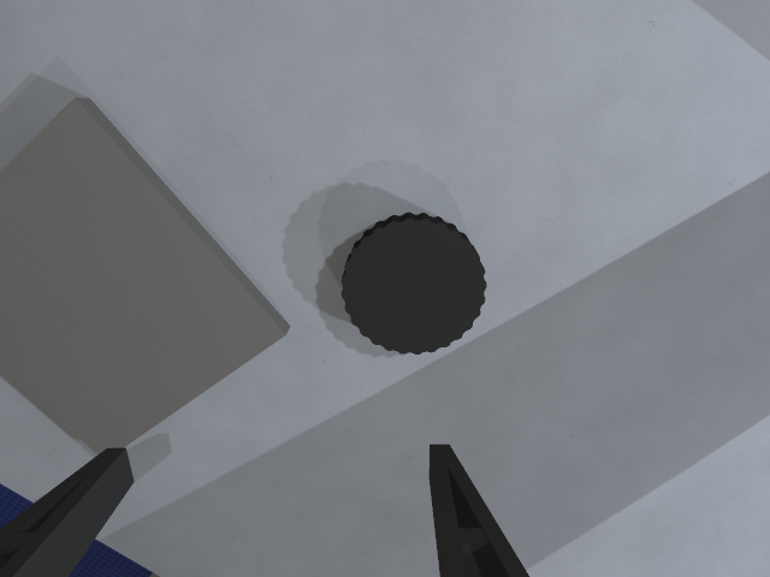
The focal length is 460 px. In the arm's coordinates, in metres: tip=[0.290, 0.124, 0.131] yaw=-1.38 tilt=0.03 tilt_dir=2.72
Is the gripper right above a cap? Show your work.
Cap: pixel (413, 284)
Where the gripper would land: (337, 293)
Gap right in the picture ≈ 0.030 m
Gap up in the picture ≈ 0.007 m
Picture right, in the arm's axes = (cos(yaw), sin(yaw)) = (cos(-1.38), sin(-1.38)) = (0.190, -0.982)
Picture up, in the arm's axes = (-sin(yaw), cos(yaw)) = (0.982, 0.190)
Move = gap right × picture right + gap up × picture up = 0.030 × (0.190, -0.982) + 0.007 × (0.982, 0.190) = (0.013, -0.028) m
Target = tip + move = (0.290, 0.124) + (0.013, -0.028) = (0.303, 0.096) m
Length of the move = √(0.013² + (-0.028)²) = 0.031 m
Lined up (within 0.02 m)? 0.031 ≥ 0.02, so no
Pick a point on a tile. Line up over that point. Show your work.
Tile: pixel (114, 286)
Where the gripper would land: (337, 293)
Gap right in the picture ≈ -0.086 m
Gap up in the picture ≈ 0.006 m
Picture right, in the arm's axes = (cos(yaw), sin(yaw)) = (cos(-1.38), sin(-1.38)) = (0.190, -0.982)
Picture up, in the arm's axes = (-sin(yaw), cos(yaw)) = (0.982, 0.190)
Move = gap right × picture right + gap up × picture up = -0.086 × (0.190, -0.982) + 0.006 × (0.982, 0.190) = (-0.010, 0.086) m
Target = tip + move = (0.290, 0.124) + (-0.010, 0.086) = (0.280, 0.210) m
Length of the move = √((-0.010)² + 0.086²) = 0.087 m
Lined up to begin with (within 0.02 m)? 0.087 ≥ 0.02, so no
